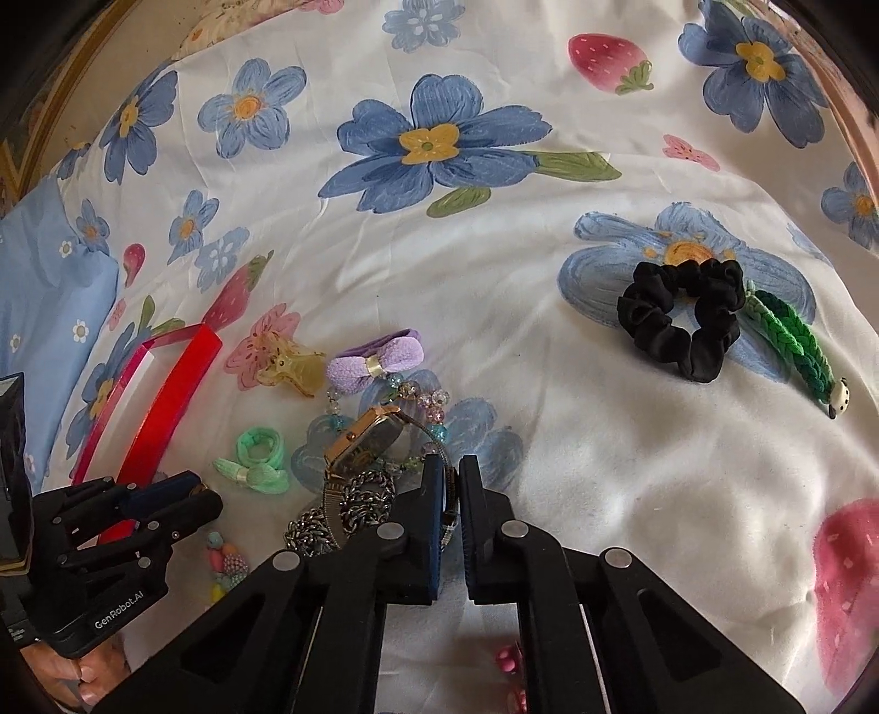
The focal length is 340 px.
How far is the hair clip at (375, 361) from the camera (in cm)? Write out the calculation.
Actual size ≈ 4.8 cm
Endpoints: (330, 381), (419, 342)
Apparent size = √((419 - 330)² + (381 - 342)²) = 97 px
Depth = focal length · actual size / apparent size = 340 · 4.8 / 97 = 16.8 cm
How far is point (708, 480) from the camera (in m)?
0.096
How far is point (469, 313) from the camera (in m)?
0.174
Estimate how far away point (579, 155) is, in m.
0.264
